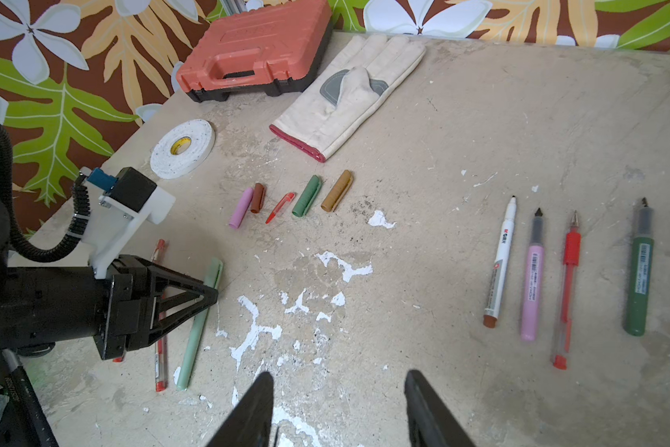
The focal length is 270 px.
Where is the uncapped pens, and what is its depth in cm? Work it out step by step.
Location: (567, 287)
Opposite edges: (558, 369), (576, 213)
Apparent size = sqrt((576 - 558)^2 + (369 - 213)^2) = 157 px
True size ≈ 13.6 cm
Depth = focal length * true size / apparent size = 270 * 13.6 / 157 = 23.4 cm
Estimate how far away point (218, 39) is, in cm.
50.6
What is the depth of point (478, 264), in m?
0.26
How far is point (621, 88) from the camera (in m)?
0.31
